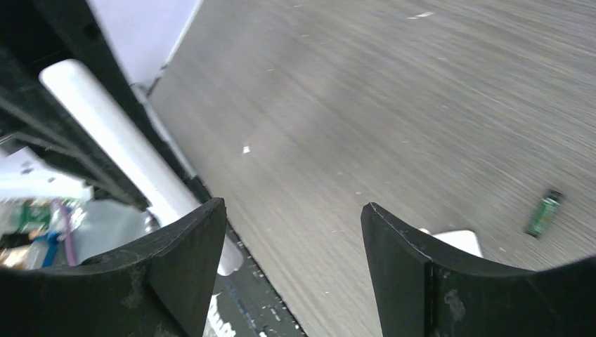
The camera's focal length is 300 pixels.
> Which object lies further away from the lens, the point at <188, 311> or the point at <282, 273>?
the point at <282, 273>
> please estimate depth for the point at <159, 179>
Give it in m.
0.144 m
> please estimate depth for the point at <143, 321>
Give it in m.
0.070 m
> Please report how much more distance separates the camera from the point at <188, 62> than from the point at <378, 214>. Give it in m.
0.470 m
> Tell me how far into the scene the point at <292, 244> sits, measured from the camera. Give it in m.
0.398 m
> how far away is the point at <282, 273> from the point at <159, 179>
Give it in m.
0.292 m
